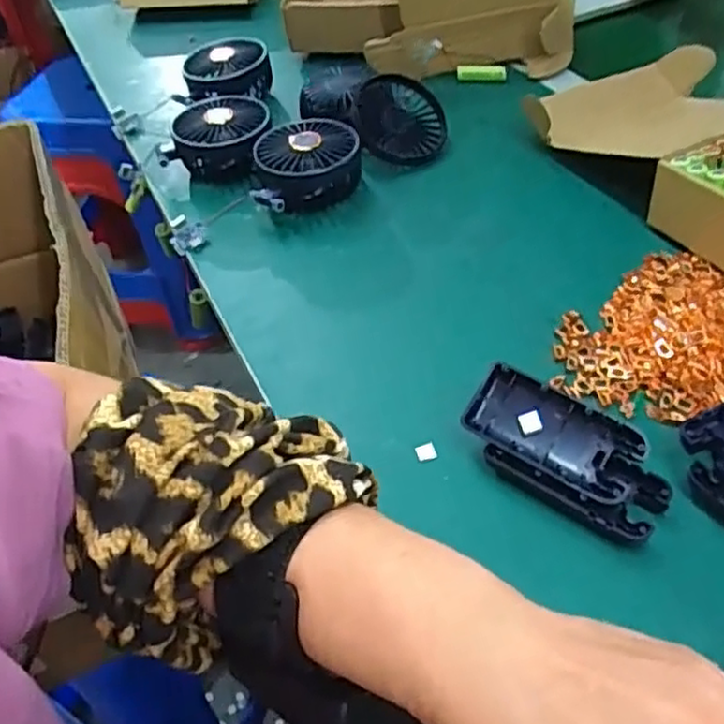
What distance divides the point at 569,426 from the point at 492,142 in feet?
1.07

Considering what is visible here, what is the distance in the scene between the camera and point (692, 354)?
0.43 m

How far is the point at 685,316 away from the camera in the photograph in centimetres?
45.0

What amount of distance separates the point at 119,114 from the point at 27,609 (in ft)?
1.86

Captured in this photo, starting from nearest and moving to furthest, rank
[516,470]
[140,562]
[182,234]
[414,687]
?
[414,687]
[140,562]
[516,470]
[182,234]

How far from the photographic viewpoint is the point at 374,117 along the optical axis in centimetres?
61.3

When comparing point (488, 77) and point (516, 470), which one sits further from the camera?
point (488, 77)

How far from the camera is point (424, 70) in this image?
70.8cm

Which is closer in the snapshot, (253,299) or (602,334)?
(602,334)

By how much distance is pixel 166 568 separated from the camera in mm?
249

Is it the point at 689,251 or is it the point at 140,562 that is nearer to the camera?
the point at 140,562

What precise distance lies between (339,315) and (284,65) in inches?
17.31

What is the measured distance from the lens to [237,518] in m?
0.25

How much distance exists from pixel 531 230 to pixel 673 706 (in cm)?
38.6

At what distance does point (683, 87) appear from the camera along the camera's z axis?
62.8cm

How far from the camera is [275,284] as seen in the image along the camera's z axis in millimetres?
530

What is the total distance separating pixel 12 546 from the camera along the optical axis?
0.812ft

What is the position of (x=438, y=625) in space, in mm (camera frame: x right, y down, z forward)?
(25, 86, 228)

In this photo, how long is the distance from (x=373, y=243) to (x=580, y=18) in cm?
45.8

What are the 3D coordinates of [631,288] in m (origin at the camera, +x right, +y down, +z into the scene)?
(0.186, -0.051, 0.476)

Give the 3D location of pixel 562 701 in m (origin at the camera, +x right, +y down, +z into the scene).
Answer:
(0.060, 0.101, 0.207)

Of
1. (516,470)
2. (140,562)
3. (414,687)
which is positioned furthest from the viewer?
(516,470)

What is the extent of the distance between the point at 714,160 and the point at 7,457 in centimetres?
48.5
